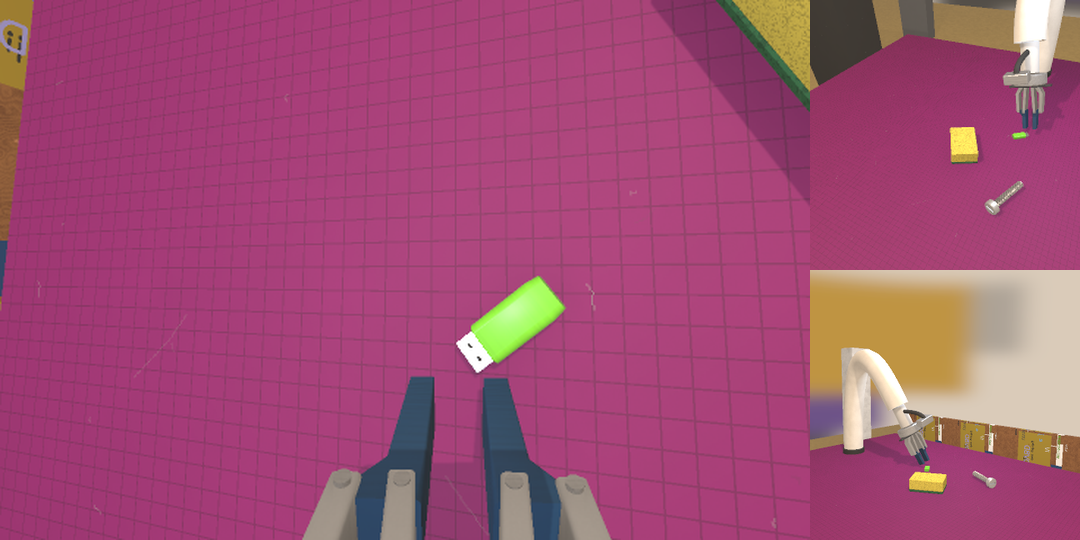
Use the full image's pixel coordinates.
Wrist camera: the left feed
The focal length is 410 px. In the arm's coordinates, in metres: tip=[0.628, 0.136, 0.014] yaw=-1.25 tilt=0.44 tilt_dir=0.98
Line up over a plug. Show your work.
Plug: pixel (511, 323)
Going straight down, the gripper lands at: (470, 392)
Error right in the picture ≈ 0.019 m
Error up in the picture ≈ 0.029 m
Picture right, in the arm's axes = (cos(yaw), sin(yaw)) = (cos(-1.25), sin(-1.25)) = (0.315, -0.949)
Picture up, in the arm's axes = (-sin(yaw), cos(yaw)) = (0.949, 0.315)
Move = error right × picture right + error up × picture up = 0.019 × (0.315, -0.949) + 0.029 × (0.949, 0.315) = (0.034, -0.009) m
New position = tip + move = (0.628, 0.136) + (0.034, -0.009) = (0.662, 0.127) m
Distance to move = √(0.034² + (-0.009)²) = 0.035 m
Lined up already (within 0.02 m)? 0.035 ≥ 0.02, so no
